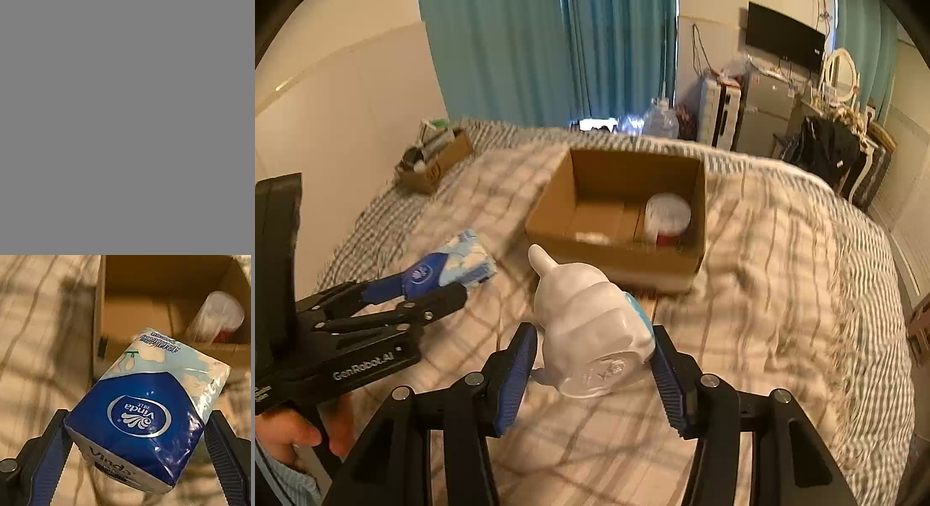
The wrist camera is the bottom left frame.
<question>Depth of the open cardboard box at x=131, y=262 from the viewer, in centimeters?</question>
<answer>37.5 cm</answer>
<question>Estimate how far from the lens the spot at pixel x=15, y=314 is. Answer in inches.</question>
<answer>12.4 in</answer>
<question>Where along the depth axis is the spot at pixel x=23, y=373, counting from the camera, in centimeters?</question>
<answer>27.3 cm</answer>
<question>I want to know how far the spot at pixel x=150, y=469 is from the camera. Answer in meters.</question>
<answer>0.086 m</answer>
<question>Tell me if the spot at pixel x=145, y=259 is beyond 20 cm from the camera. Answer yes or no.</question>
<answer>yes</answer>
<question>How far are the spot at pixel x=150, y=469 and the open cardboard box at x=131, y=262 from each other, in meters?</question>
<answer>0.360 m</answer>
